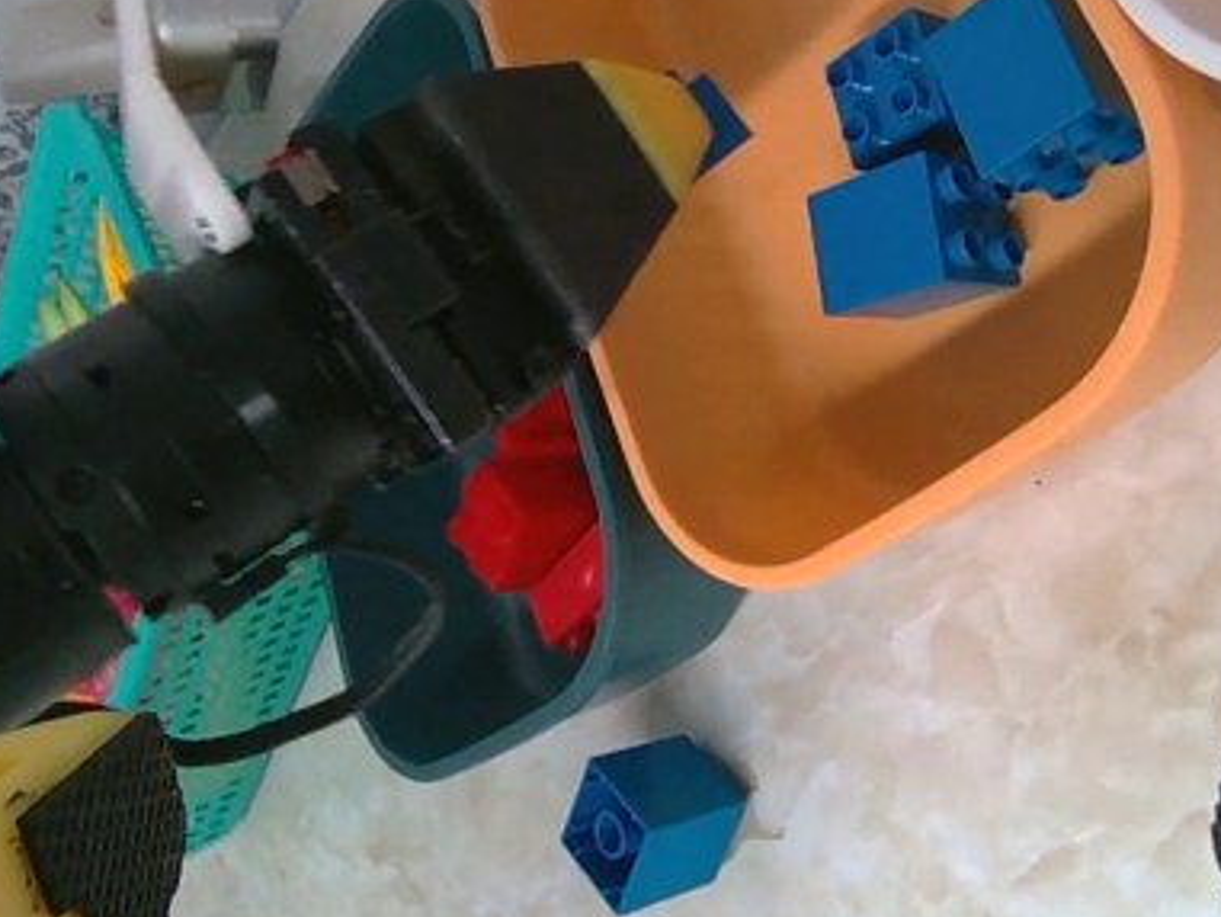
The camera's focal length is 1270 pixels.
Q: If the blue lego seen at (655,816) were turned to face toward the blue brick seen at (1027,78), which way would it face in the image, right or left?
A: right
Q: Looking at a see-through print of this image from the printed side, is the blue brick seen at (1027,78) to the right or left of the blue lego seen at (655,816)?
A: right
